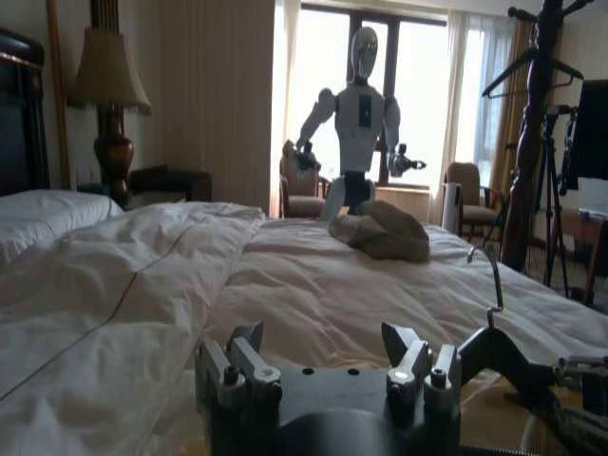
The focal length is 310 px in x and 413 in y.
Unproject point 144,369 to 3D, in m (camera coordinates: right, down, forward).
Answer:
(-0.260, 0.165, 0.489)

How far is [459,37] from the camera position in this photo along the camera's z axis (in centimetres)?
450.7

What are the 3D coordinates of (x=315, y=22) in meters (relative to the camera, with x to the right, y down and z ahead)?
(0.117, -2.237, 4.389)

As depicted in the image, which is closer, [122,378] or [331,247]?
[122,378]

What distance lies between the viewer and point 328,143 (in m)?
4.212

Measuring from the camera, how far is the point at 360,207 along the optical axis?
158.4cm

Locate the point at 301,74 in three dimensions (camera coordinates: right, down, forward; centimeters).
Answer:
(-8.7, -167.3, 438.6)

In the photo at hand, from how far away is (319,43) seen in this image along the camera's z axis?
442.1 cm

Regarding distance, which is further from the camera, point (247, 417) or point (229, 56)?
point (229, 56)

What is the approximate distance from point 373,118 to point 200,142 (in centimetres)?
215.6

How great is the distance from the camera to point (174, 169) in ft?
10.871

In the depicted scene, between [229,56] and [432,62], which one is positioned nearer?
[229,56]

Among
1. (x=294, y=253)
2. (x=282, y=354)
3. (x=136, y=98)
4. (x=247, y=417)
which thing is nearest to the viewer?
(x=247, y=417)

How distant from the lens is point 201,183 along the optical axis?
2945 mm

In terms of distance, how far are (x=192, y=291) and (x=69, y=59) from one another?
5.983 ft

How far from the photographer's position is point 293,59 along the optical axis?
421.9 centimetres

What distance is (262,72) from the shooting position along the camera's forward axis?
3352 millimetres

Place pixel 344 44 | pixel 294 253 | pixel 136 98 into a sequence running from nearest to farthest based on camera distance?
pixel 294 253, pixel 136 98, pixel 344 44

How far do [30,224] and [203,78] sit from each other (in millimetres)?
2630

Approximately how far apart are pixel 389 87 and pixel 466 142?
136.9cm

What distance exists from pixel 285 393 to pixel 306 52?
15.386 feet

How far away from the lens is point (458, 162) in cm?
420.5

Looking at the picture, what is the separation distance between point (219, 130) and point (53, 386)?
3.166 m
